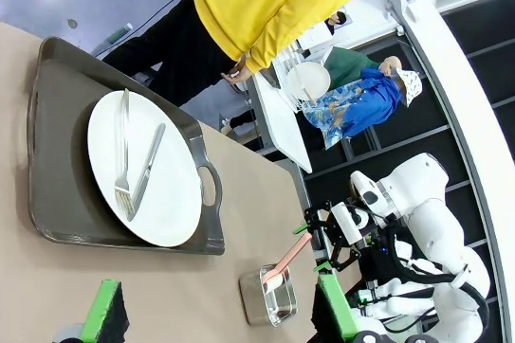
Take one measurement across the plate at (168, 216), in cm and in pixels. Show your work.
Actual size ≈ 25.1 cm
Edges: (109, 93), (178, 245)
Size in the image = √((178 − 109)² + (245 − 93)²) = 167 px
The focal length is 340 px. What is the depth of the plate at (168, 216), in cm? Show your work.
Depth = focal length × actual size ÷ size in the image = 340 × 25.1 ÷ 167 = 51.1 cm
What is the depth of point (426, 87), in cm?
371.6
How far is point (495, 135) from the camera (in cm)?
312.1
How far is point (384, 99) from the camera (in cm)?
183.8
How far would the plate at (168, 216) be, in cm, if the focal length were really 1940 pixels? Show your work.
Depth = focal length × actual size ÷ size in the image = 1940 × 25.1 ÷ 167 = 291.6 cm
